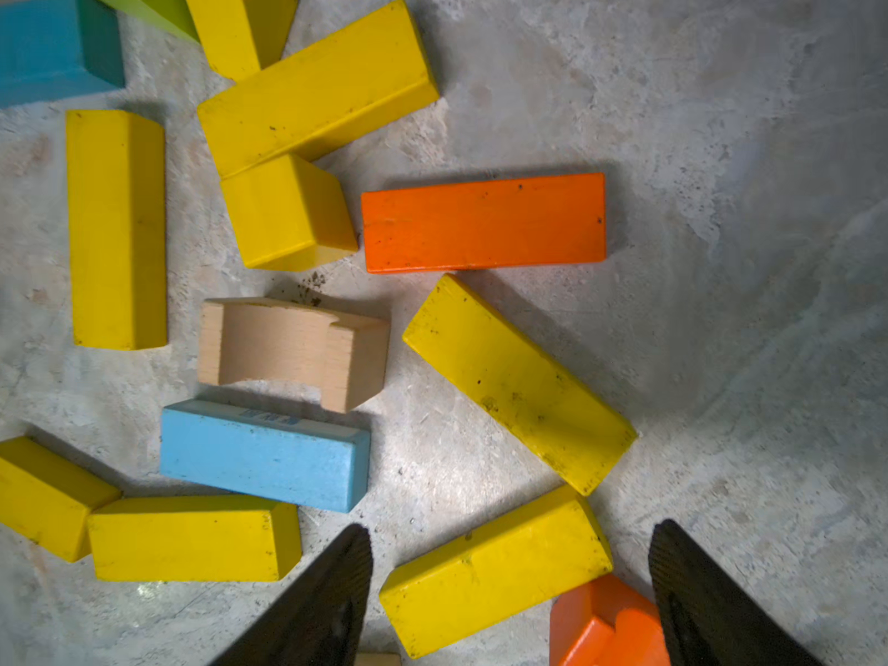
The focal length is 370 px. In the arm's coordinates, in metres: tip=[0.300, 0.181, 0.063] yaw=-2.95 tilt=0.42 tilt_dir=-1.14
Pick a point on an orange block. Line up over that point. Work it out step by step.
Orange block: at (527, 220)
Spot straight below the gripper: (514, 450)
Gap right in the image ≈ 0.004 m
Gap up in the image ≈ 0.085 m
Image right, in the arm's axes = (cos(yaw), sin(yaw)) = (cos(-2.95), sin(-2.95)) = (-0.982, -0.190)
Image up, in the arm's axes = (-sin(yaw), cos(yaw)) = (0.190, -0.982)
Move = gap right × image right + gap up × image up = 0.004 × (-0.982, -0.190) + 0.085 × (0.190, -0.982) = (0.012, -0.084) m
New position = tip + move = (0.300, 0.181) + (0.012, -0.084) = (0.312, 0.097) m
Distance to move = √(0.012² + (-0.084)²) = 0.085 m
Lined up already (within 0.02 m)? 0.085 ≥ 0.02, so no
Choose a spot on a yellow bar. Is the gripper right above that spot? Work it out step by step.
Yellow bar: at (579, 435)
Spot straight below the gripper: (514, 450)
Gap right in the image ≈ 0.025 m
Gap up in the image ≈ 0.012 m
Image right, in the arm's axes = (cos(yaw), sin(yaw)) = (cos(-2.95), sin(-2.95)) = (-0.982, -0.190)
Image up, in the arm's axes = (-sin(yaw), cos(yaw)) = (0.190, -0.982)
Move = gap right × image right + gap up × image up = 0.025 × (-0.982, -0.190) + 0.012 × (0.190, -0.982) = (-0.022, -0.017) m
New position = tip + move = (0.300, 0.181) + (-0.022, -0.017) = (0.278, 0.164) m
Distance to move = √((-0.022)² + (-0.017)²) = 0.028 m
Lined up (within 0.02 m)? 0.028 ≥ 0.02, so no
